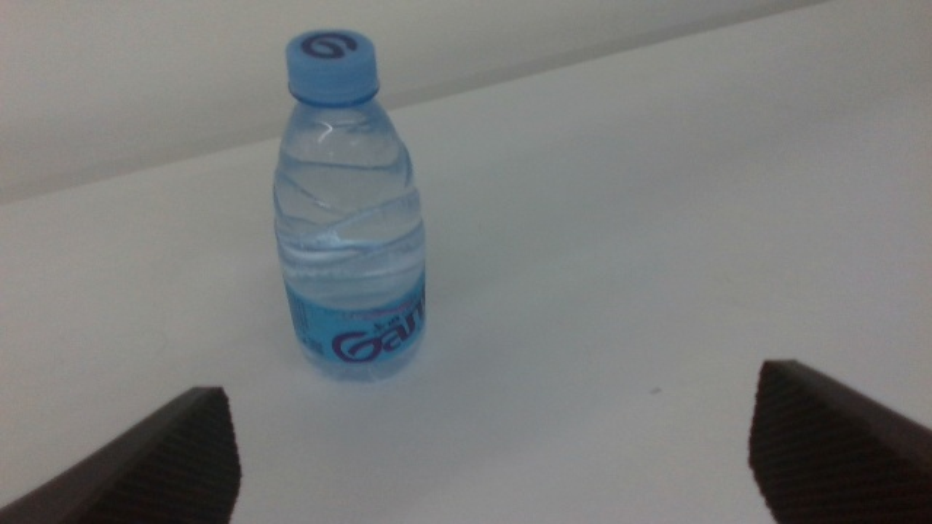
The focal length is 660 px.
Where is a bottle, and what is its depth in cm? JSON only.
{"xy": [347, 198], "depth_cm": 25.6}
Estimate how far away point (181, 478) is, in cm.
10.1
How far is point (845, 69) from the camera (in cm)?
59.9
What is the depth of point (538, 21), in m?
0.61
